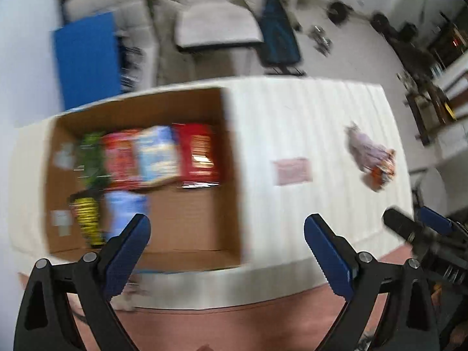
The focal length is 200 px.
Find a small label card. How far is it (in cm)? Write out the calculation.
Pixel: (293, 171)
Opposite edges: (291, 158), (294, 183)
Apparent size = sqrt((294 - 291)^2 + (183 - 158)^2) = 25 px
Actual size: about 4.8 cm
Distance from the camera = focal length * actual size / apparent size = 200 * 4.8 / 25 = 38.4 cm
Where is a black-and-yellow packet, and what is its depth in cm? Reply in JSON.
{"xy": [87, 219], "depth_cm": 27.6}
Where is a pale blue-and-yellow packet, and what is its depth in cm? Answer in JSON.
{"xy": [157, 155], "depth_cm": 29.9}
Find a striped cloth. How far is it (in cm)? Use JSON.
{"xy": [305, 139], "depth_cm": 37.6}
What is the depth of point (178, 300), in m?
0.288
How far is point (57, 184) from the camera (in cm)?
26.2
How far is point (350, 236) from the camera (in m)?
0.330
